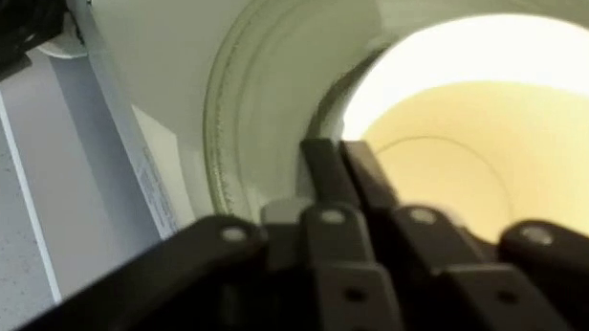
From the viewpoint of this photo, the spot at pixel [218, 249] is 12 centimetres away.
The camera sees the spot at pixel [288, 79] at a depth of 32 centimetres.
The camera sees the spot at pixel [5, 253] at a depth of 80 centimetres.
Comparing the spot at pixel [11, 235] with the spot at pixel [0, 75], the object at greater depth is the spot at pixel [11, 235].
The spot at pixel [107, 213] is at a depth of 31 centimetres.
The actual distance between the spot at pixel [11, 235] and the spot at pixel [0, 75] is close to 56 centimetres.
The spot at pixel [294, 94] lies at roughly 32 centimetres from the camera.
